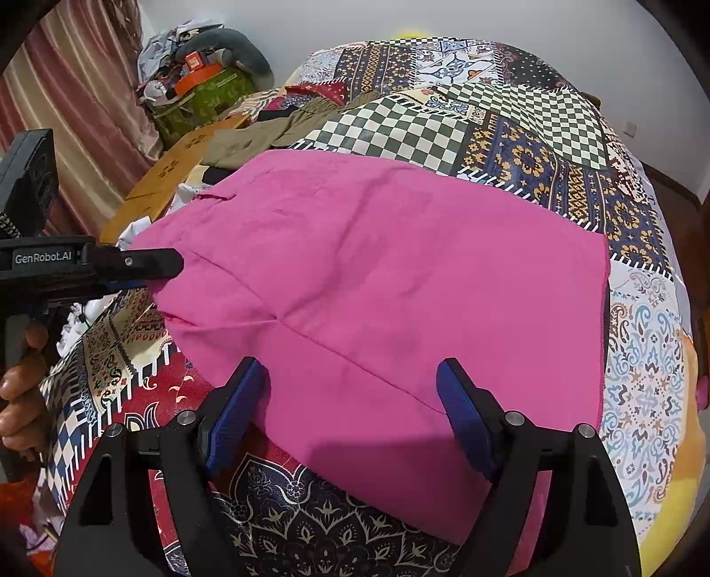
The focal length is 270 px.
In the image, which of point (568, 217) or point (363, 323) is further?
point (568, 217)

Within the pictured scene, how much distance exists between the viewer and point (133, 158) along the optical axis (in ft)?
3.709

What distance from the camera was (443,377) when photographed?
0.100 meters

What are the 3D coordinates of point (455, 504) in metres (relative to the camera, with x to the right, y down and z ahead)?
(0.039, 0.076, 0.072)

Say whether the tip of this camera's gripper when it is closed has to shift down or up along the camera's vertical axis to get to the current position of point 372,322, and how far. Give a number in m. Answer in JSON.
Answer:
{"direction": "up", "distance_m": 0.024}

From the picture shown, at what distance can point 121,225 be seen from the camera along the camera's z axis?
530mm

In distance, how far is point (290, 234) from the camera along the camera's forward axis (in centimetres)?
15.2

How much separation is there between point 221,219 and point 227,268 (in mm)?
50

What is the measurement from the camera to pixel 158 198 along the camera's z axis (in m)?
0.523

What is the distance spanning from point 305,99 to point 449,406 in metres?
0.659

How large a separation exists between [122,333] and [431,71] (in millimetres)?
693

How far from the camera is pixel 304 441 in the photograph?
3.62 inches

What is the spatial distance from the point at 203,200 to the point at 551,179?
35.1 cm

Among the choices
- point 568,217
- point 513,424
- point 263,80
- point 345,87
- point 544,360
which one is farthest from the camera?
point 263,80

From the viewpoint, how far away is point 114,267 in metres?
0.106

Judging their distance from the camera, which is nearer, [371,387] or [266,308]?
[371,387]

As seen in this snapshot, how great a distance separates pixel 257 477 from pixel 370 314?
0.085 m

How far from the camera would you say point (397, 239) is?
15.2 cm

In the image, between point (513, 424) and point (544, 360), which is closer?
point (513, 424)

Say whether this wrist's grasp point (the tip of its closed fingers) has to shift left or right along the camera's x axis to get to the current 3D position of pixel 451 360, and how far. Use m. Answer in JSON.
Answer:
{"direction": "right", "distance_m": 0.040}

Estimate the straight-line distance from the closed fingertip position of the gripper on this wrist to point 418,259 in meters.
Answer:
0.068

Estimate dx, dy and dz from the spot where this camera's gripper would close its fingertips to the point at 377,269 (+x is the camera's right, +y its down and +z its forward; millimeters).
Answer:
(15, -49, 12)

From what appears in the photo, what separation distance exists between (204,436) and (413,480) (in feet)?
0.235

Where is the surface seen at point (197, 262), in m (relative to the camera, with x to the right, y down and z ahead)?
(-0.091, -0.019, 0.148)

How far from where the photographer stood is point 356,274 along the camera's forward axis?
139 mm

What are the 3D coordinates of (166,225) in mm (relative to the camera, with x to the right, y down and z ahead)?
(-140, -53, 174)

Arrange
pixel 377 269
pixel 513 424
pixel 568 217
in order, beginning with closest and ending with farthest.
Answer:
pixel 513 424 < pixel 377 269 < pixel 568 217
